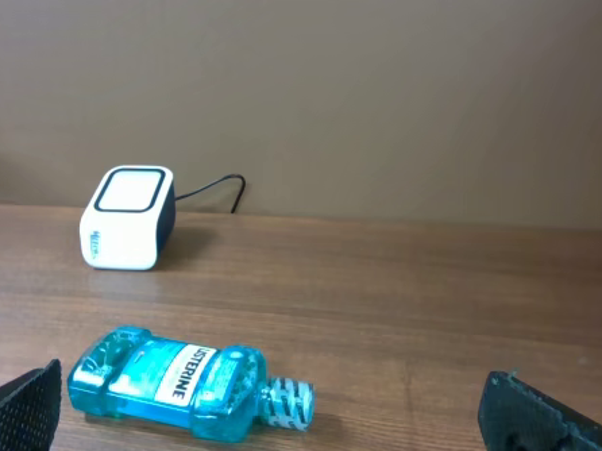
Q: Which sideways error, left or right from the camera's view, does the blue bottle seen at x=190, y=386 have when the gripper is the reference?
A: left
Q: Taking rightward in the camera view as positive, is the sideways position of the white barcode scanner minus that of the gripper positive or negative?
A: negative
Q: In a camera frame with z pointing forward, is the z-offset from the white barcode scanner to the blue bottle seen at x=190, y=386 negative or positive?
A: negative
